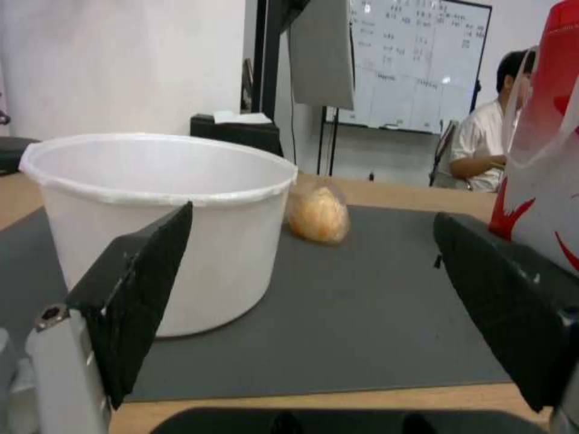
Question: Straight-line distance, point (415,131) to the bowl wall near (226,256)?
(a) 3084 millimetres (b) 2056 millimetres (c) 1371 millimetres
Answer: a

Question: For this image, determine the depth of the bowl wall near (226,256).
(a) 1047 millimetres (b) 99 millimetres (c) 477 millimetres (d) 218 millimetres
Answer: d

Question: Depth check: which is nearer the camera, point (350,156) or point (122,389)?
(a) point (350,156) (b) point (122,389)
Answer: b

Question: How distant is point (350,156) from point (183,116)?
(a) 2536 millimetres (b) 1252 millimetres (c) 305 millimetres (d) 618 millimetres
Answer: a

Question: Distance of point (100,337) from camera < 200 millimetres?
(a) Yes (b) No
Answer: a

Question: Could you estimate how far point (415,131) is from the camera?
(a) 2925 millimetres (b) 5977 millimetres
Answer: a

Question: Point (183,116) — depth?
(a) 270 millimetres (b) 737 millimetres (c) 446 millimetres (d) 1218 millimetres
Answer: b

